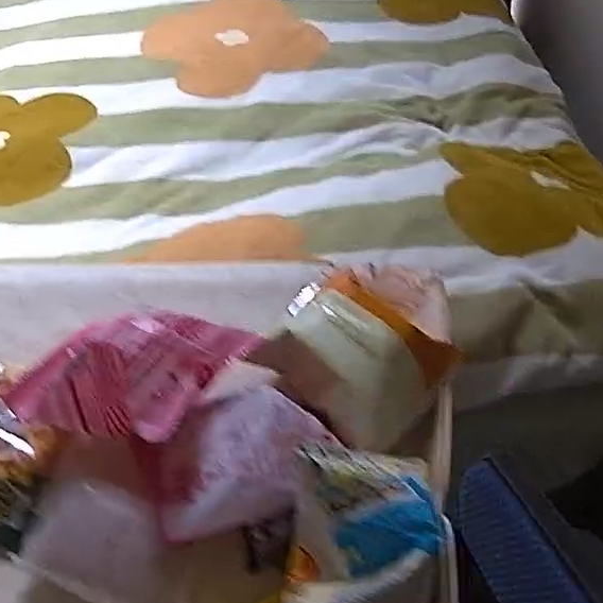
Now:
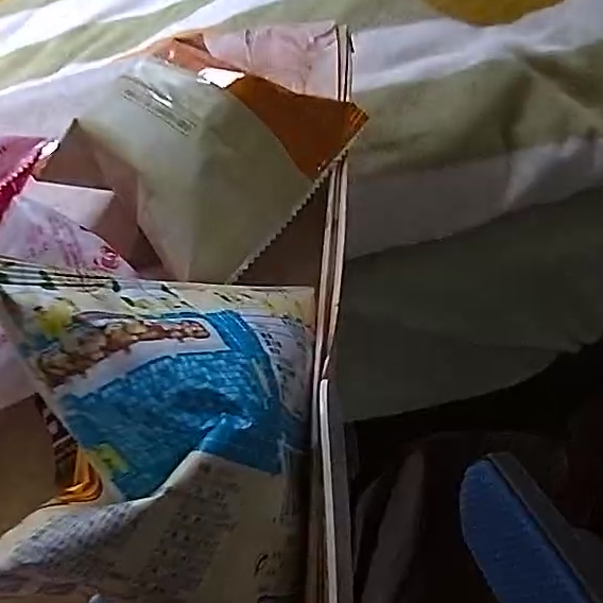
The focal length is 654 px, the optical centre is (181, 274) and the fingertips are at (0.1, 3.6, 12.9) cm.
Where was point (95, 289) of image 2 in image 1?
[343, 457]
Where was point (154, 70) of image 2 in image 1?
[344, 307]
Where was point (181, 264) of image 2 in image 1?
[362, 440]
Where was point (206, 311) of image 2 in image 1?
[398, 475]
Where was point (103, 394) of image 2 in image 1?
[369, 521]
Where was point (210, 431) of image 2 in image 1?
[424, 541]
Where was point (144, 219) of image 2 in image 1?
[335, 406]
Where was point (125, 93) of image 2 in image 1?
[331, 323]
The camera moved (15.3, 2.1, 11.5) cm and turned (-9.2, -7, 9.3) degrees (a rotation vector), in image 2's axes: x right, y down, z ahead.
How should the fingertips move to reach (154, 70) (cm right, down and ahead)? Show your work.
Match in image 1: (344, 307)
Lens distortion: small
Corrected for the turn = (344, 307) rotated by (9.2, 7, -9.3) degrees = (428, 166)
Parallax in x = 428 - 154 = 274 px
Pixels from centre = 428 - 181 = 247 px
Depth = (focal length * move right - pixels from centre * move ahead) / parallax = (654 * 15.3 - 247 * 11.5) / 274 = (10006.2 - 2840.5) / 274 = 7165.7 / 274 = 26.2 cm
Right of the camera ~ -1.1 cm
Down from the camera ~ -8.5 cm
From the fingertips = (right, down, depth) - fingertips = (-1.1, -8.5, 26.2) - (0.1, 3.6, 12.9) = (-1.2, -12.1, 13.3) cm
Between the fingers? no
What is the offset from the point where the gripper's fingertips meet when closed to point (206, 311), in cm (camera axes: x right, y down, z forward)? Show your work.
Match in image 1: (398, 475)
Lens distortion: too large to triangulate
Depth ~ 18.3 cm
Right of the camera = (x - centre x) * depth / focal length = (206 - 181) * 18.3 / 654 = 0.7 cm
Down from the camera = (y - centre y) * depth / focal length = (311 - 274) * 18.3 / 654 = 1.0 cm
From the fingertips = (right, down, depth) - fingertips = (0.7, 1.0, 18.3) - (0.1, 3.6, 12.9) = (0.6, -2.6, 5.4) cm
Between the fingers? no
